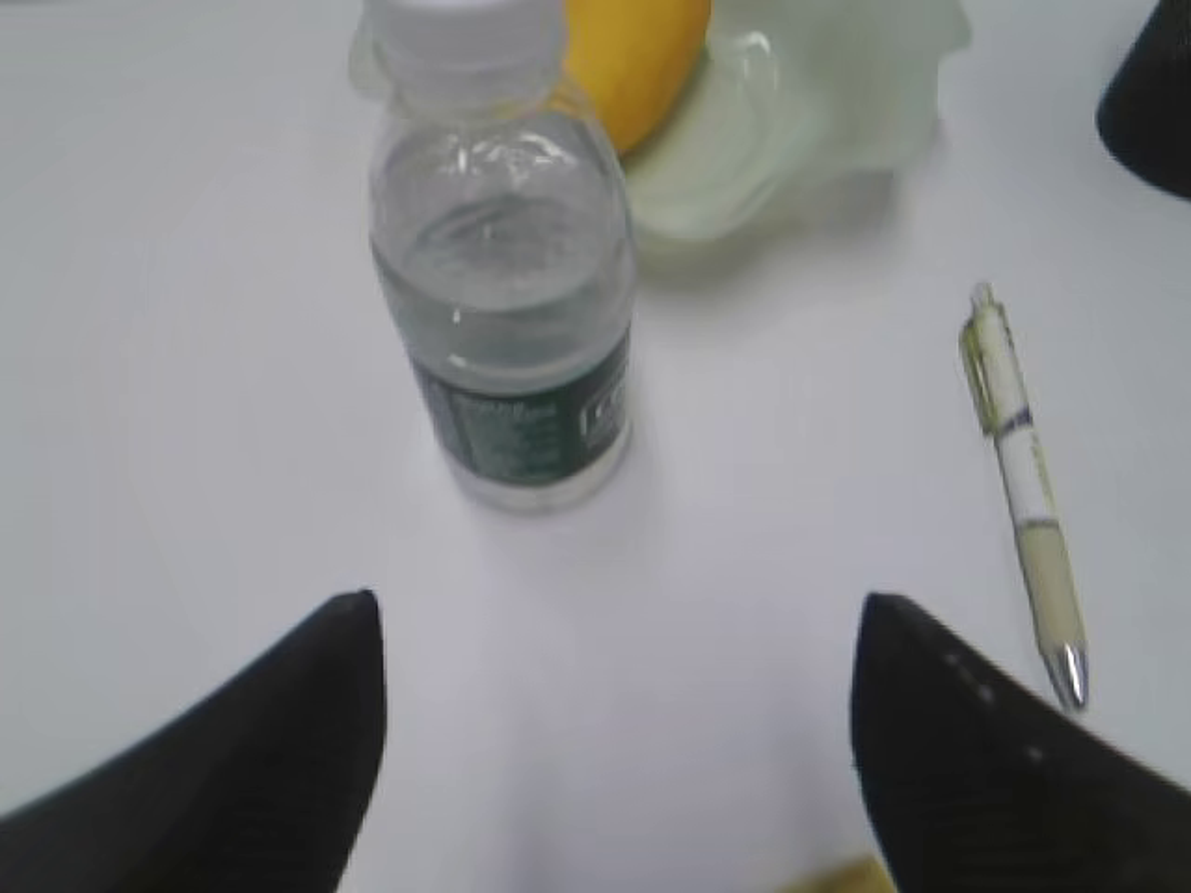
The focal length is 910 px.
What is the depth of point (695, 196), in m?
0.344
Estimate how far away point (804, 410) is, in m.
0.298
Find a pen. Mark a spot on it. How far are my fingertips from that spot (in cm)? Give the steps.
Where the fingertips would meet: at (616, 683), depth ≈ 12.0 cm
Pen: at (987, 343), depth ≈ 30.1 cm
Forward = object depth - fingertip depth = 30.1 - 12.0 = 18.1 cm
Right of the fingertips ≈ 12.5 cm
Down from the fingertips ≈ -5.8 cm
Distance = sqrt(forward^2 + right^2 + down^2) = sqrt(18.1^2 + 12.5^2 + (-5.8)^2) = 22.7 cm
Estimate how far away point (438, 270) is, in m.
0.187
